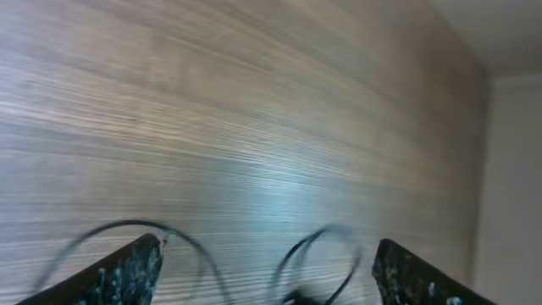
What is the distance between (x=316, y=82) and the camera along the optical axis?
0.38 m

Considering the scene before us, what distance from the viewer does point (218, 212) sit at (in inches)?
11.58

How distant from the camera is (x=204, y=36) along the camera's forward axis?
27.8 cm

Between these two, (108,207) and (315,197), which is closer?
(108,207)

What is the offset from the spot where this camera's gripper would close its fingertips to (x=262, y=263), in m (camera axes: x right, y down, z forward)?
(-0.009, 0.099, 0.236)

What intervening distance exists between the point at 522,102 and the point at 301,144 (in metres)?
0.82

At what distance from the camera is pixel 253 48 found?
1.029 ft

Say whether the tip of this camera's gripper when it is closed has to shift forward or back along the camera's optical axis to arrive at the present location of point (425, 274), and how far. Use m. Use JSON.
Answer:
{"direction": "back", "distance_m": 0.027}

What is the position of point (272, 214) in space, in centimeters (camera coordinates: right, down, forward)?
(0.1, 7.5, 33.7)

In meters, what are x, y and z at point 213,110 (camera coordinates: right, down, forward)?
(-0.060, -0.045, 0.287)

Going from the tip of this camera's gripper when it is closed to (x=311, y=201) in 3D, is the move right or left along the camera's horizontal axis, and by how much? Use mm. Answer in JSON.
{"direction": "right", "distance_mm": 55}

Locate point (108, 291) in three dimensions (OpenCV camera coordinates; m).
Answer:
(-0.040, 0.034, 0.067)

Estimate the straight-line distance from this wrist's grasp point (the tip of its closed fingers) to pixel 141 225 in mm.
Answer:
195

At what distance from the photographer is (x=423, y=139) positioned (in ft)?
1.86

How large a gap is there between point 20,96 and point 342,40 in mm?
376

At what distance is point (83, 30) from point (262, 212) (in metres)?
0.24

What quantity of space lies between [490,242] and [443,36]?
0.60m

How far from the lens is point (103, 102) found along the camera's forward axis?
0.747ft

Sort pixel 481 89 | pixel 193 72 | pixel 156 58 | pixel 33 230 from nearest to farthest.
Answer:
pixel 33 230, pixel 156 58, pixel 193 72, pixel 481 89

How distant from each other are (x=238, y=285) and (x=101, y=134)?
21.4 cm

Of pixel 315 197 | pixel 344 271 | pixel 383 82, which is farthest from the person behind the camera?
pixel 383 82

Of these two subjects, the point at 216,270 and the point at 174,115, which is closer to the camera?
the point at 174,115

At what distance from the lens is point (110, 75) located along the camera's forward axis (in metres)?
0.23

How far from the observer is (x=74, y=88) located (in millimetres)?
215

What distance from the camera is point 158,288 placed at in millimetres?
259

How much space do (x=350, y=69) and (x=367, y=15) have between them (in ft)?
0.34

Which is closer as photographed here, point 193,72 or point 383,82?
point 193,72
